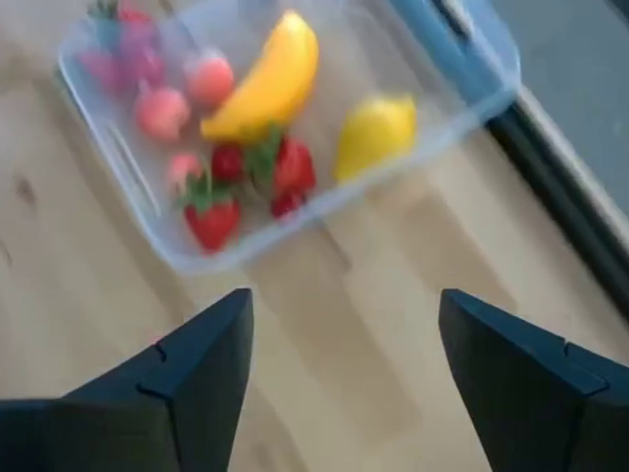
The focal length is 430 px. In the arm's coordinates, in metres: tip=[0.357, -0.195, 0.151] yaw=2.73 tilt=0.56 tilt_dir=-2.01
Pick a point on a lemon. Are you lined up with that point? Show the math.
Lemon: pixel (379, 126)
Spot straight below the gripper: (333, 317)
Error right in the image ≈ 0.024 m
Error up in the image ≈ 0.104 m
Image right, in the arm's axes = (cos(yaw), sin(yaw)) = (cos(2.73), sin(2.73)) = (-0.916, 0.400)
Image up, in the arm's axes = (-sin(yaw), cos(yaw)) = (-0.400, -0.916)
Move = error right * image right + error up * image up = 0.024 * (-0.916, 0.400) + 0.104 * (-0.400, -0.916) = (-0.064, -0.086) m
Goal = tip + move = (0.357, -0.195) + (-0.064, -0.086) = (0.293, -0.281) m
Length of the move = sqrt((-0.064)^2 + (-0.086)^2) = 0.107 m
Lined up (within 0.02 m)? 0.107 >= 0.02, so no
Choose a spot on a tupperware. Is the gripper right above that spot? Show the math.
Tupperware: pixel (426, 47)
Spot straight below the gripper: (333, 317)
Error right in the image ≈ 0.063 m
Error up in the image ≈ 0.177 m
Image right, in the arm's axes = (cos(yaw), sin(yaw)) = (cos(2.73), sin(2.73)) = (-0.916, 0.400)
Image up, in the arm's axes = (-sin(yaw), cos(yaw)) = (-0.400, -0.916)
Move = error right * image right + error up * image up = 0.063 * (-0.916, 0.400) + 0.177 * (-0.400, -0.916) = (-0.129, -0.137) m
Goal = tip + move = (0.357, -0.195) + (-0.129, -0.137) = (0.228, -0.332) m
Length of the move = sqrt((-0.129)^2 + (-0.137)^2) = 0.188 m
Lined up (within 0.02 m)? 0.188 >= 0.02, so no
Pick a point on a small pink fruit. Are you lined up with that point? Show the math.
Small pink fruit: pixel (160, 109)
Spot straight below the gripper: (333, 317)
Error right in the image ≈ -0.102 m
Error up in the image ≈ 0.118 m
Image right, in the arm's axes = (cos(yaw), sin(yaw)) = (cos(2.73), sin(2.73)) = (-0.916, 0.400)
Image up, in the arm's axes = (-sin(yaw), cos(yaw)) = (-0.400, -0.916)
Move = error right * image right + error up * image up = -0.102 * (-0.916, 0.400) + 0.118 * (-0.400, -0.916) = (0.046, -0.149) m
Goal = tip + move = (0.357, -0.195) + (0.046, -0.149) = (0.403, -0.344) m
Length of the move = sqrt(0.046^2 + (-0.149)^2) = 0.156 m
Lined up (within 0.02 m)? 0.156 >= 0.02, so no
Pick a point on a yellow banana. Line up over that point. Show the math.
Yellow banana: pixel (265, 100)
Spot straight below the gripper: (333, 317)
Error right in the image ≈ -0.041 m
Error up in the image ≈ 0.124 m
Image right, in the arm's axes = (cos(yaw), sin(yaw)) = (cos(2.73), sin(2.73)) = (-0.916, 0.400)
Image up, in the arm's axes = (-sin(yaw), cos(yaw)) = (-0.400, -0.916)
Move = error right * image right + error up * image up = -0.041 * (-0.916, 0.400) + 0.124 * (-0.400, -0.916) = (-0.012, -0.130) m
Goal = tip + move = (0.357, -0.195) + (-0.012, -0.130) = (0.345, -0.325) m
Length of the move = sqrt((-0.012)^2 + (-0.130)^2) = 0.131 m
Lined up to begin with (within 0.02 m)? 0.131 >= 0.02, so no
